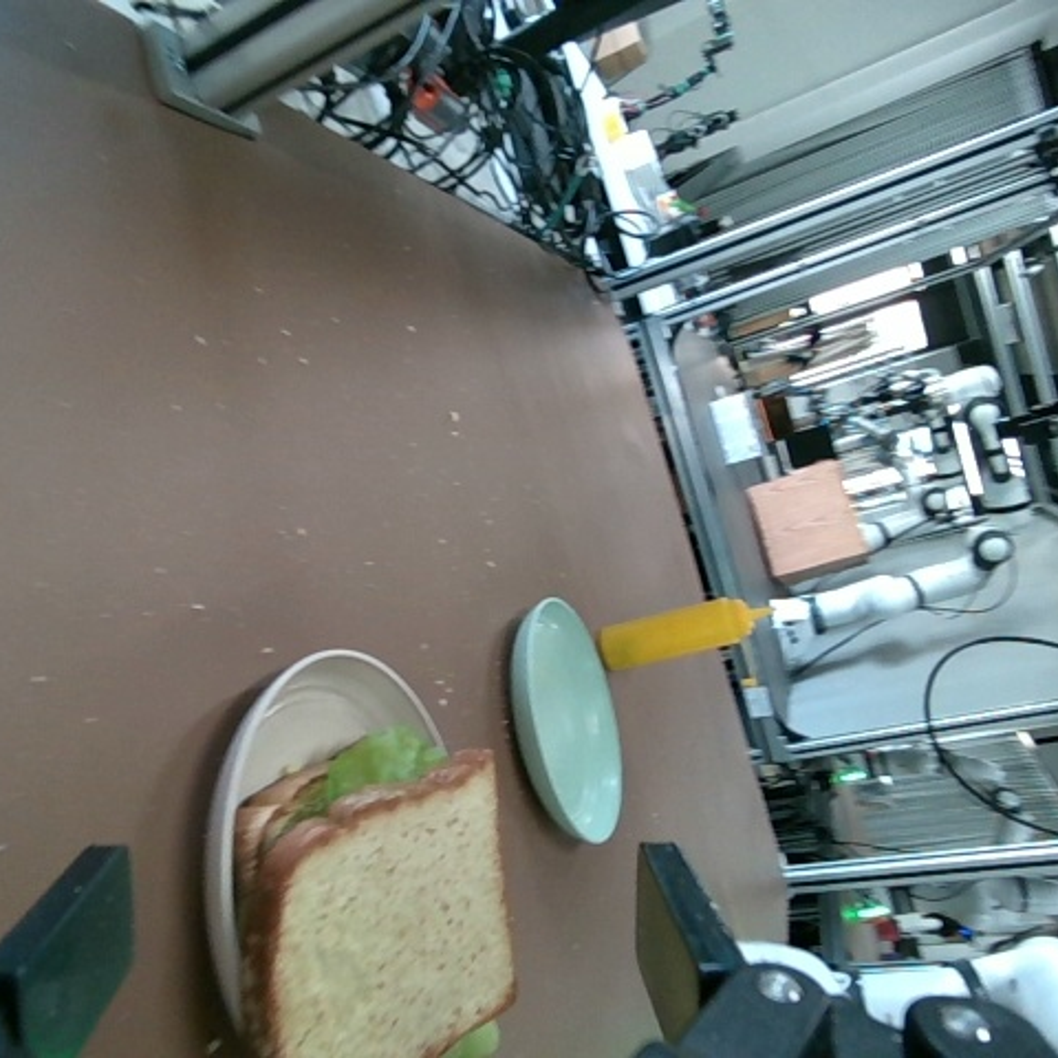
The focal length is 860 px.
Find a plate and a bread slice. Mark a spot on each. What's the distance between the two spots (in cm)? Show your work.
Plate: at (563, 710), depth ~ 72.8 cm
Bread slice: at (378, 946), depth ~ 32.7 cm
Difference across the image ~ 12.8 cm
Depth difference = 72.8 - 32.7 = 40.1 cm
Straight-line distance = sqrt(difference across the image**2 + depth difference**2) = sqrt(12.8**2 + 40.1**2) = 42.1 cm
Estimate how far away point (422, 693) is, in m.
0.526
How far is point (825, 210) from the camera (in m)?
1.438
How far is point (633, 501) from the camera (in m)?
1.247
